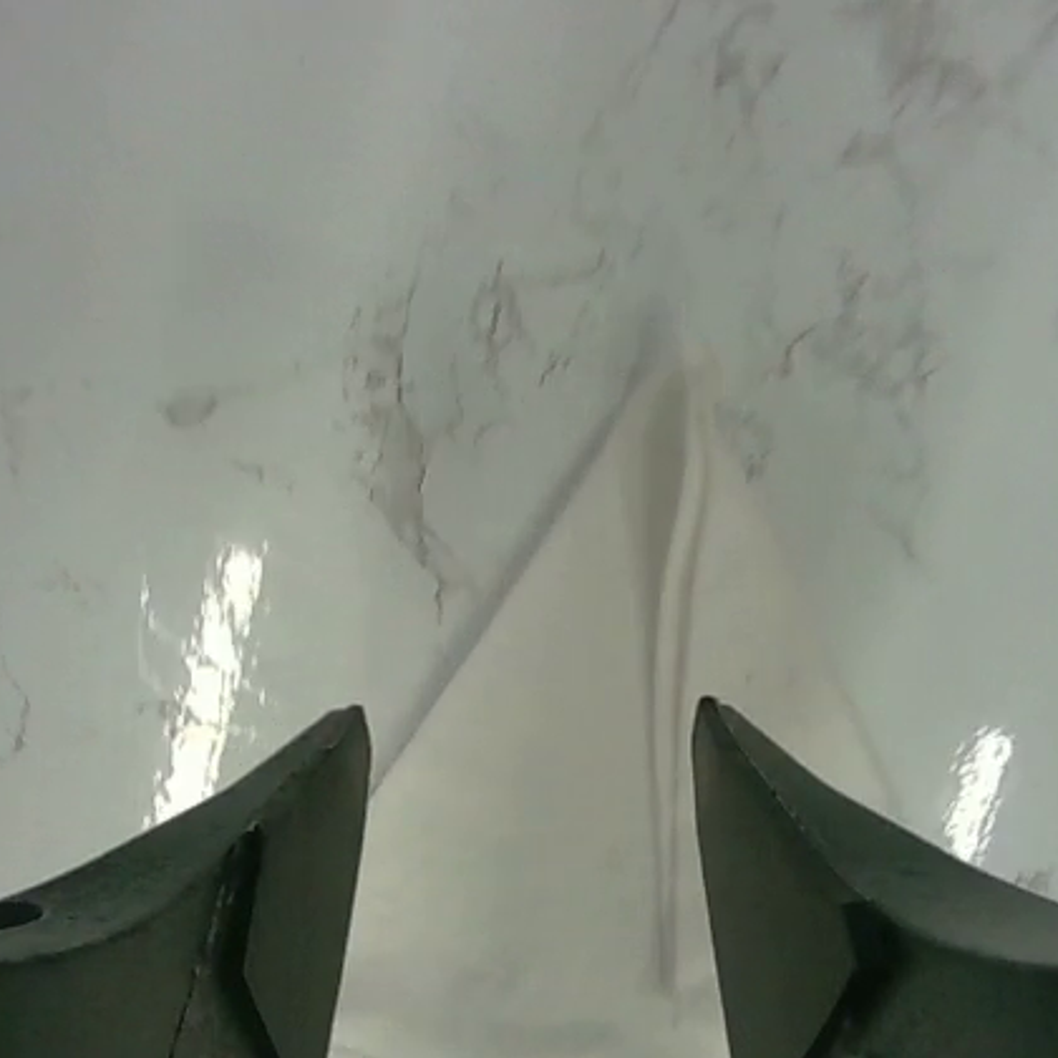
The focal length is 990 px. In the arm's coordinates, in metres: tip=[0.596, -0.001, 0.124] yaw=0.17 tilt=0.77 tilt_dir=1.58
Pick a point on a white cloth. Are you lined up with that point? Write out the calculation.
White cloth: pixel (532, 1034)
Spot straight below the gripper: (473, 636)
Gap right in the picture ≈ 0.014 m
Gap up in the picture ≈ -0.111 m
Picture right, in the arm's axes = (cos(yaw), sin(yaw)) = (cos(0.17), sin(0.17)) = (0.986, 0.169)
Picture up, in the arm's axes = (-sin(yaw), cos(yaw)) = (-0.169, 0.986)
Move = gap right × picture right + gap up × picture up = 0.014 × (0.986, 0.169) + (-0.111) × (-0.169, 0.986) = (0.033, -0.107) m
Target = tip + move = (0.596, -0.001) + (0.033, -0.107) = (0.629, -0.108) m
Length of the move = √(0.033² + (-0.107)²) = 0.112 m
Lined up (within 0.02 m)? 0.112 ≥ 0.02, so no
